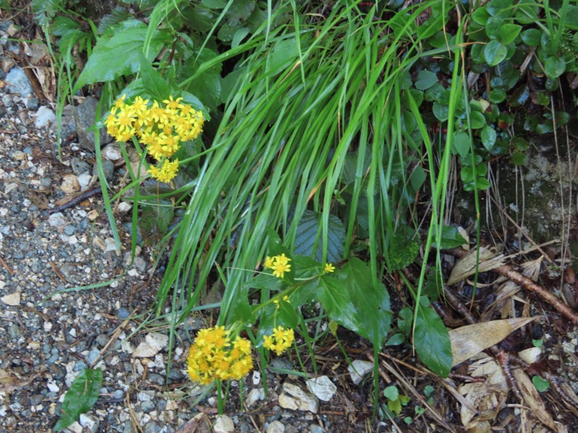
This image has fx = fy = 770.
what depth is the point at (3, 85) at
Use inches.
37.6 inches
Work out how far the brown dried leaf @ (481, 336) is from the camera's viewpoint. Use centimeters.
87.3 centimeters
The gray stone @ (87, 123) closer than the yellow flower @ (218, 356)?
no
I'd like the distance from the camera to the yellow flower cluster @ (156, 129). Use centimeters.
77.3 centimeters
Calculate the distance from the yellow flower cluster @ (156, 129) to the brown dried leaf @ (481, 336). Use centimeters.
43.0 centimeters
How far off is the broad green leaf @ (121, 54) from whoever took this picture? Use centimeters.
84.0 centimeters
